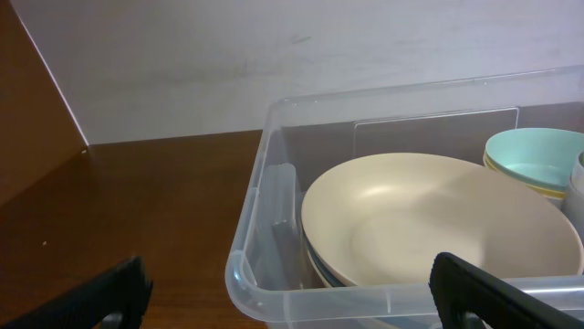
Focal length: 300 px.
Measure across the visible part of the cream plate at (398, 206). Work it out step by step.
Real span ≈ 20.4 cm
Edge pixels: (303, 223), (558, 210)
Span in the image = sqrt((558 - 303)^2 + (223 - 210)^2) = 255 px
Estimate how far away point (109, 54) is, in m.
0.581
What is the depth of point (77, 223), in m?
0.425
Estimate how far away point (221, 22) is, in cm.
53.4
